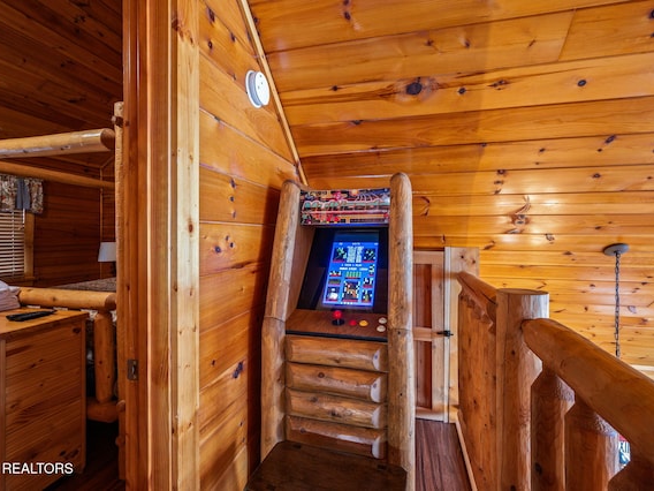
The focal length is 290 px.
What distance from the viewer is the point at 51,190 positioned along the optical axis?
367 centimetres

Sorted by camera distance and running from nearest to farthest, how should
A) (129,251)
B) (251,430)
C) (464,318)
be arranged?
(129,251) → (251,430) → (464,318)

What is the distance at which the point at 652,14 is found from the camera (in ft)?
3.58

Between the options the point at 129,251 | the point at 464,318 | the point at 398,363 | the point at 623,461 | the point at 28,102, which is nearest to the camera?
the point at 129,251

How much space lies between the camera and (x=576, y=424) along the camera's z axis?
57 centimetres

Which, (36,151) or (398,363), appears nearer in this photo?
(398,363)

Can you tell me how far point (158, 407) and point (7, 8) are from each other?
3.04 m

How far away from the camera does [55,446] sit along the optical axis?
1.56m

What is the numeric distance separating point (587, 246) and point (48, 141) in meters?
3.35

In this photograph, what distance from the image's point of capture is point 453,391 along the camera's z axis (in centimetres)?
218

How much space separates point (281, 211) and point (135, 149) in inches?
24.2

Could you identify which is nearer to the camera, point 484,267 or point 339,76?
point 339,76

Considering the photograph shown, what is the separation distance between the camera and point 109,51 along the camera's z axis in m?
2.78

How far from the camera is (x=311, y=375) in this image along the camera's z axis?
4.03ft

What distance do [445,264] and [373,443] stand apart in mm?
1441

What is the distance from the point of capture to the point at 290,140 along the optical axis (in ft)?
5.79

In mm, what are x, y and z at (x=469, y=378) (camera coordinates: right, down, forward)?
(898, 835, 1766)

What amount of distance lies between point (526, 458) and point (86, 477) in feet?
7.25

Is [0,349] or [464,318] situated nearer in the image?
[0,349]

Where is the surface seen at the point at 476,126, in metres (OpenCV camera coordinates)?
(0.82, -0.65, 1.53)

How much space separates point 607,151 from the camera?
59.4 inches

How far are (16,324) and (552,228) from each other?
10.3 feet

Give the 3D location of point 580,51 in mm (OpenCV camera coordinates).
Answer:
(1121, -855, 1218)
